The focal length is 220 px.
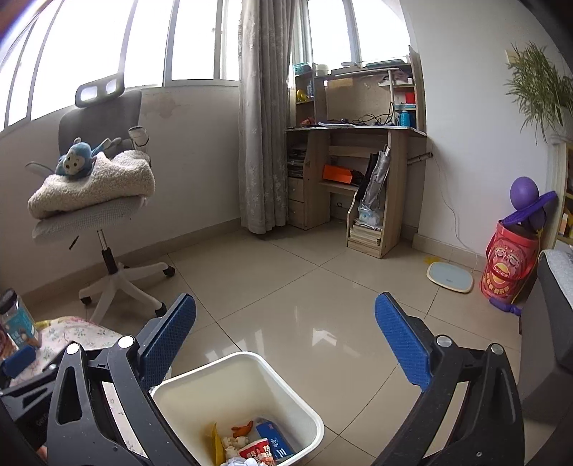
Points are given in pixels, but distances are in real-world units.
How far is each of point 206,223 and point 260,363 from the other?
126.2cm

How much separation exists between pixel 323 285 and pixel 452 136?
41.60 inches

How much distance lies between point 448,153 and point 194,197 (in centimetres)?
156.0

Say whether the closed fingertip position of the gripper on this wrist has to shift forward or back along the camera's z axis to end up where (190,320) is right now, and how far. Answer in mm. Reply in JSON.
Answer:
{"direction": "back", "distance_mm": 31}

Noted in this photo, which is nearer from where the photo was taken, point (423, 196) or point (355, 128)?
point (355, 128)

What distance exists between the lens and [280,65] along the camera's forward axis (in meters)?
1.142

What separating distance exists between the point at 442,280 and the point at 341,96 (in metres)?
1.418

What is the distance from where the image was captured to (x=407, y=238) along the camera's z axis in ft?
4.301

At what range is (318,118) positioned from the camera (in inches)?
60.16

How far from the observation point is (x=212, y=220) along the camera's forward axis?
1.479 m

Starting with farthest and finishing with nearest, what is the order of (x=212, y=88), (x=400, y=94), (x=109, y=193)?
(x=212, y=88)
(x=400, y=94)
(x=109, y=193)

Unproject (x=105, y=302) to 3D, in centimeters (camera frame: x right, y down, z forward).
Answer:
(-76.9, 28.9, 66.5)

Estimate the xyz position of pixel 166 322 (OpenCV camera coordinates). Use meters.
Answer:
(-0.052, 0.038, 0.080)

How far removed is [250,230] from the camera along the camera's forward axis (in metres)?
1.439

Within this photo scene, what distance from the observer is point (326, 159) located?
151.8cm

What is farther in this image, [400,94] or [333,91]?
[333,91]

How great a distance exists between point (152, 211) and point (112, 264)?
0.508 metres

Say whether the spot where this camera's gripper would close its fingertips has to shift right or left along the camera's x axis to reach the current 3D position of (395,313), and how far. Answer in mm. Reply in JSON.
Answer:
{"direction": "right", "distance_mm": 48}

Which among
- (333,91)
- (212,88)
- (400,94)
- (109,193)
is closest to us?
(109,193)

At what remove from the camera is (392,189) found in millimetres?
1016

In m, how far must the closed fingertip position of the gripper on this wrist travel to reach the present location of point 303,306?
0.770

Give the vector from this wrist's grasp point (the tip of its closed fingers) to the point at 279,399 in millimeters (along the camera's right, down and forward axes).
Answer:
(-14, 265, 191)

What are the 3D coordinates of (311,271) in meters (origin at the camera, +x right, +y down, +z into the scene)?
(0.124, 0.186, 1.082)

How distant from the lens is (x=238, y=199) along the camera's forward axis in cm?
157.5

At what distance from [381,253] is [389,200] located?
30.1 cm

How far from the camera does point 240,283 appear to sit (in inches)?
39.61

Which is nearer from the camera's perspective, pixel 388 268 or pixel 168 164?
pixel 388 268
